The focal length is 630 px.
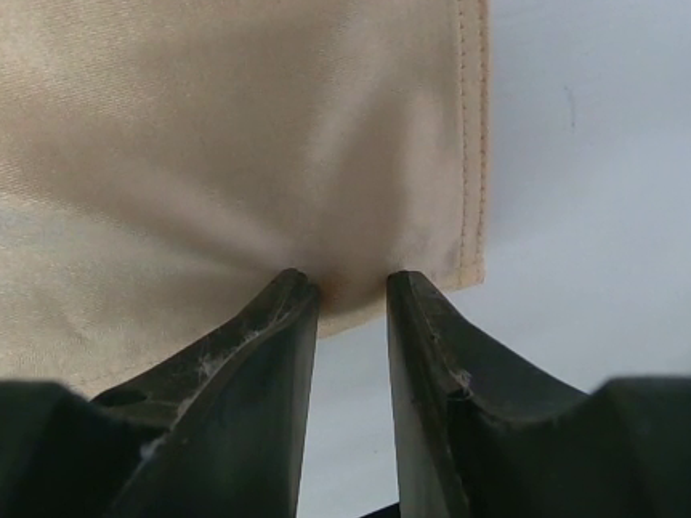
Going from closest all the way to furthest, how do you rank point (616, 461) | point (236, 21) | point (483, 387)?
point (616, 461), point (483, 387), point (236, 21)

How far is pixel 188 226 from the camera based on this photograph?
13.5cm

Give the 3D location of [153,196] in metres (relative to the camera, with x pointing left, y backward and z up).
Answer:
(0.039, -0.128, 0.013)

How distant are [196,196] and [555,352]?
12.8 centimetres

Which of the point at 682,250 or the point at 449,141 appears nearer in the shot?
the point at 449,141

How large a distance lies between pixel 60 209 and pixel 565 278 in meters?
0.14

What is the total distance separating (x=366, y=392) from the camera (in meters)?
0.18

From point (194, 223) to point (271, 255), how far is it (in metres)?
0.02

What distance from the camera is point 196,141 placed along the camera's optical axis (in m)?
0.12

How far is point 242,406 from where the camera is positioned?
74 mm

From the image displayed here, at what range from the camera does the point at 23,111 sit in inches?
4.37

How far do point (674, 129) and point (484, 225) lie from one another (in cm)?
5.8

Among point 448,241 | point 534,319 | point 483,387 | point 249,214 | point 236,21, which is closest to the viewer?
point 483,387

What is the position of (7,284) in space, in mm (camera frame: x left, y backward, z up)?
(69, -130, -5)

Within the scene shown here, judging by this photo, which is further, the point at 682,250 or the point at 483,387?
the point at 682,250

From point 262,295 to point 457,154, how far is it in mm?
57

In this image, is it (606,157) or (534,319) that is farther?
(534,319)

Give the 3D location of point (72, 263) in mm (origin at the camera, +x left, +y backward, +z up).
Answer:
(56, -132, -1)

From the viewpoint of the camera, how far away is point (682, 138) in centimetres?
16.5

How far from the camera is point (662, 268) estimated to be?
0.20 m

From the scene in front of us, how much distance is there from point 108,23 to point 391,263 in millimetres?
85

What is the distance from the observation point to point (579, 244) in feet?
0.58

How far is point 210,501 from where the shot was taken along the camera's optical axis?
2.28 inches
